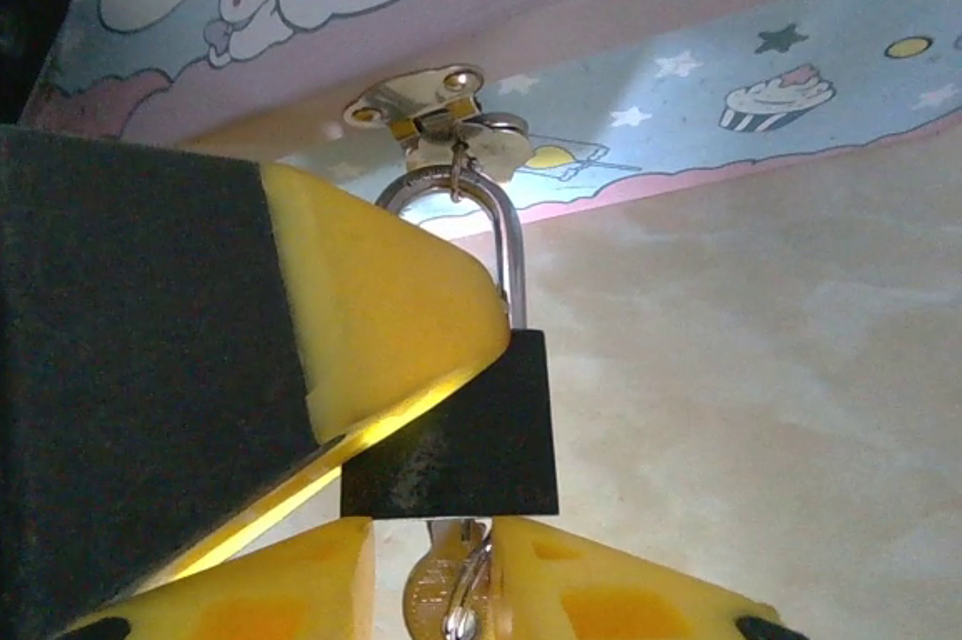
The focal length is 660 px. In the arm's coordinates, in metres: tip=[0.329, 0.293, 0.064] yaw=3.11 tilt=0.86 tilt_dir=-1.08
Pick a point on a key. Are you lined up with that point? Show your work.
Key: pixel (445, 604)
Spot straight below the gripper: (452, 547)
Error right in the picture ≈ -0.003 m
Error up in the picture ≈ -0.008 m
Picture right, in the arm's axes = (cos(yaw), sin(yaw)) = (cos(3.11), sin(3.11)) = (-1.000, 0.032)
Picture up, in the arm's axes = (-sin(yaw), cos(yaw)) = (-0.032, -1.000)
Move = error right × picture right + error up × picture up = -0.003 × (-1.000, 0.032) + (-0.008) × (-0.032, -1.000) = (0.003, 0.008) m
Goal = tip + move = (0.329, 0.293) + (0.003, 0.008) = (0.332, 0.301) m
Length of the move = √(0.003² + 0.008²) = 0.009 m
Lined up (within 0.02 m)? 0.009 < 0.02, so yes
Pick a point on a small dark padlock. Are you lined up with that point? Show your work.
Small dark padlock: pixel (470, 429)
Spot straight below the gripper: (452, 547)
Error right in the picture ≈ 0.006 m
Error up in the picture ≈ 0.017 m
Picture right, in the arm's axes = (cos(yaw), sin(yaw)) = (cos(3.11), sin(3.11)) = (-1.000, 0.032)
Picture up, in the arm's axes = (-sin(yaw), cos(yaw)) = (-0.032, -1.000)
Move = error right × picture right + error up × picture up = 0.006 × (-1.000, 0.032) + 0.017 × (-0.032, -1.000) = (-0.007, -0.017) m
Goal = tip + move = (0.329, 0.293) + (-0.007, -0.017) = (0.322, 0.276) m
Length of the move = √((-0.007)² + (-0.017)²) = 0.018 m
Lined up (within 0.02 m)? 0.018 < 0.02, so yes
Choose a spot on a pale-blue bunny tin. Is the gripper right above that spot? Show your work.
Pale-blue bunny tin: pixel (731, 82)
Spot straight below the gripper: (452, 547)
Error right in the picture ≈ 0.046 m
Error up in the picture ≈ 0.069 m
Picture right, in the arm's axes = (cos(yaw), sin(yaw)) = (cos(3.11), sin(3.11)) = (-1.000, 0.032)
Picture up, in the arm's axes = (-sin(yaw), cos(yaw)) = (-0.032, -1.000)
Move = error right × picture right + error up × picture up = 0.046 × (-1.000, 0.032) + 0.069 × (-0.032, -1.000) = (-0.048, -0.068) m
Goal = tip + move = (0.329, 0.293) + (-0.048, -0.068) = (0.281, 0.225) m
Length of the move = √((-0.048)² + (-0.068)²) = 0.083 m
Lined up (within 0.02 m)? 0.083 ≥ 0.02, so no
